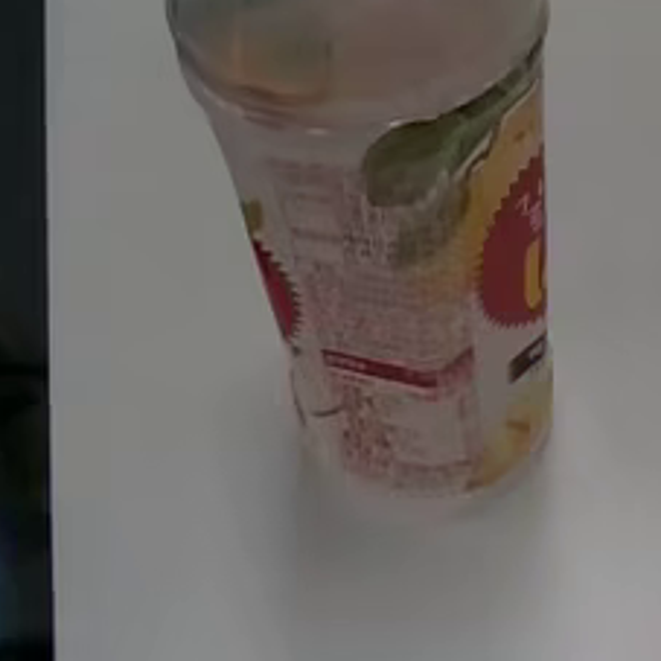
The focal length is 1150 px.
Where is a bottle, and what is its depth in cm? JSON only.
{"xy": [365, 33], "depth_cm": 17.2}
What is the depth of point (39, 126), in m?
1.467
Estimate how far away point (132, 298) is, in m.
0.336
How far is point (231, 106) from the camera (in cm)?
18.0
